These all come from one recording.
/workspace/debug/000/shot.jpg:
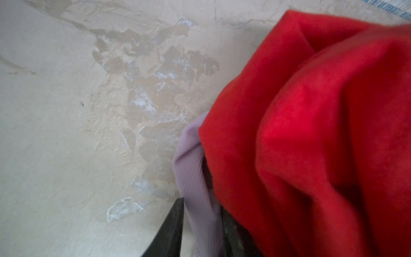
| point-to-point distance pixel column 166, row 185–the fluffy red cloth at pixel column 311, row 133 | 0.115 metres. |
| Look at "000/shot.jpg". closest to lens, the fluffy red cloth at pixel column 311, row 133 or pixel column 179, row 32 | The fluffy red cloth at pixel column 311, row 133. |
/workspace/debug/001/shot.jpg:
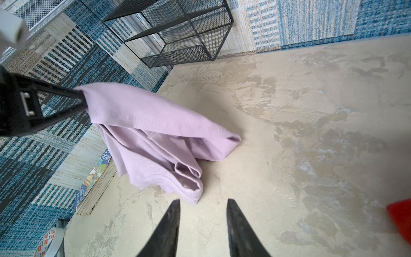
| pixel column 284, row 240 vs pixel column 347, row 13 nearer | Pixel column 284, row 240. |
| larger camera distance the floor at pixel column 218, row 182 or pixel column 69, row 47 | Pixel column 69, row 47. |
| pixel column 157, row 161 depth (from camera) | 0.271 metres. |
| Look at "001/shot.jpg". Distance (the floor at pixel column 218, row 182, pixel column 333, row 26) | 0.369 metres. |
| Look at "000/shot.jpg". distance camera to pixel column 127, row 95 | 0.140 metres. |
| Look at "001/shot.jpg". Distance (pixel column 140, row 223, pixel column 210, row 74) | 0.418 metres. |
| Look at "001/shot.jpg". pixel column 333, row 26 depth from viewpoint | 0.290 metres. |
